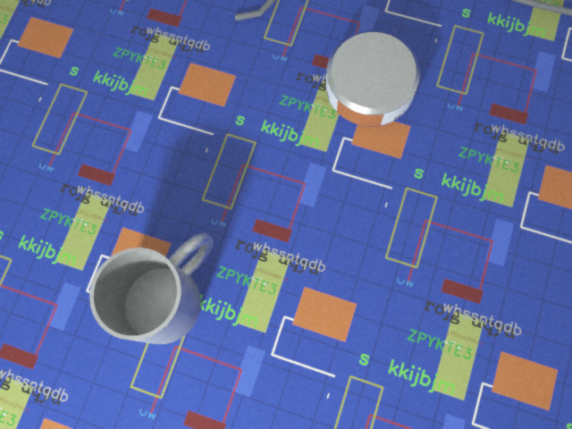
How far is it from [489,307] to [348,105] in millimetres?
218

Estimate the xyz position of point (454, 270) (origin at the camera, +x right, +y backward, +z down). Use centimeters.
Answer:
(14.9, -52.1, 4.9)

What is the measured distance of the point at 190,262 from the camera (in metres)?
0.51

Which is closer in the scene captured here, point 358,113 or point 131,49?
point 358,113

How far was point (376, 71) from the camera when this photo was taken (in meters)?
0.54

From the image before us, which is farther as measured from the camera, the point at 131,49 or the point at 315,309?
the point at 131,49

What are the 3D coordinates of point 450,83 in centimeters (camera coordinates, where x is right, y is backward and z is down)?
(15.9, -56.6, -12.6)

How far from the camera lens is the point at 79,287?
53.1 cm

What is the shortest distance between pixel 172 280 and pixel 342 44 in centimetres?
26.6

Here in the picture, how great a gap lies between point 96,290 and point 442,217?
0.999 ft

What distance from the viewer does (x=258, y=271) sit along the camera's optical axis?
0.53 meters

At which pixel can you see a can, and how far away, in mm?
(372, 78), 533 mm

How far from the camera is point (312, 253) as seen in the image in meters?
0.53

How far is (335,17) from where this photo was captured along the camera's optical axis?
59.0cm

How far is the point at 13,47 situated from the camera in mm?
596

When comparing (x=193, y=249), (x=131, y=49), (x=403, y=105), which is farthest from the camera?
(x=131, y=49)

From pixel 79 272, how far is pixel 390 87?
327mm

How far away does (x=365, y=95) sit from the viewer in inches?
20.83
